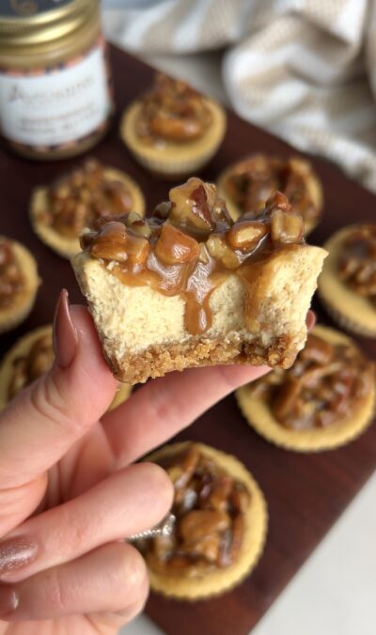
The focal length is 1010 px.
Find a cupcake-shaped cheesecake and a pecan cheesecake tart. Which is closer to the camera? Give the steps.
Cupcake-shaped cheesecake: at (207, 523), depth ≈ 30.7 cm
Pecan cheesecake tart: at (198, 285), depth ≈ 24.2 cm
Depths: 24.2 < 30.7
Closer: pecan cheesecake tart
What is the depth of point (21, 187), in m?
0.409
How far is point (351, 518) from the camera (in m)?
0.342
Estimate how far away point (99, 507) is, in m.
0.265
